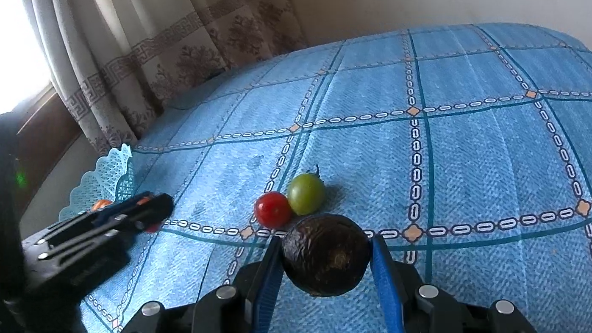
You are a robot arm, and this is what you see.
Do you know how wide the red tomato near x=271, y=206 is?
2.6 centimetres
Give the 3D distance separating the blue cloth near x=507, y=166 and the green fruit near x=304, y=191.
15.0 centimetres
